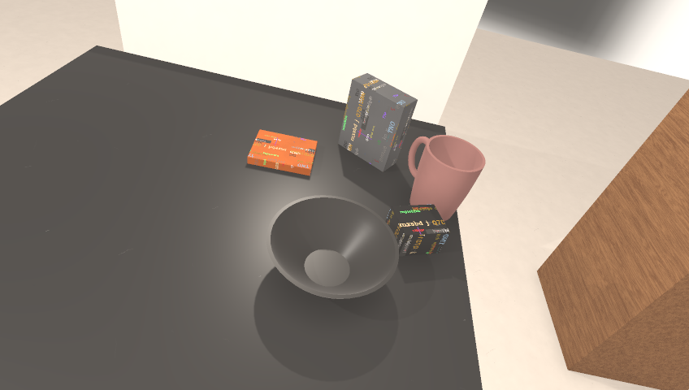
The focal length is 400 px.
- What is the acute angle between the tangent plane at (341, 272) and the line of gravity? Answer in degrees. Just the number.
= 90
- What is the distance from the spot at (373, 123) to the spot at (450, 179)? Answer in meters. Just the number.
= 0.159
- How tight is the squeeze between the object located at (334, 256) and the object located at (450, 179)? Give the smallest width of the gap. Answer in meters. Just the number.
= 0.095
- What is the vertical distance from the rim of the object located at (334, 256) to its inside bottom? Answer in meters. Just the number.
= 0.048
